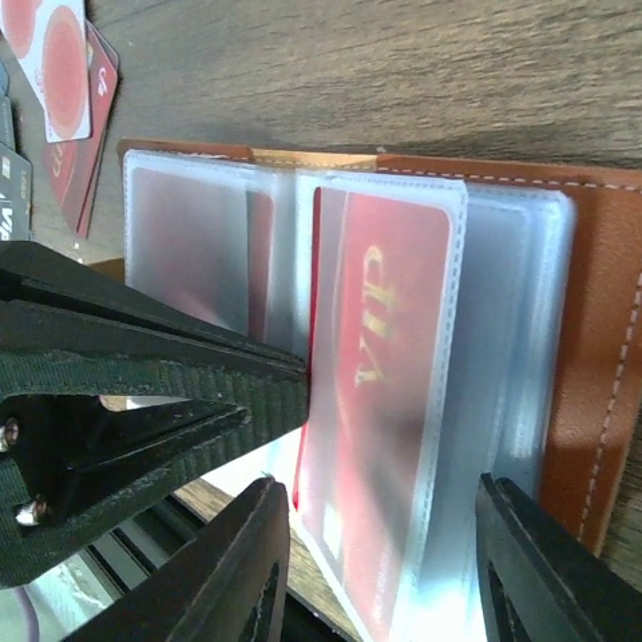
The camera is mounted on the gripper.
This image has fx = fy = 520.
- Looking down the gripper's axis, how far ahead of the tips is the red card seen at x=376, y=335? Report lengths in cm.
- 1.8cm.
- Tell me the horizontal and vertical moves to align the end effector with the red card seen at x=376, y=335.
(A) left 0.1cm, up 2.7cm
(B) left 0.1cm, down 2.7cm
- (A)
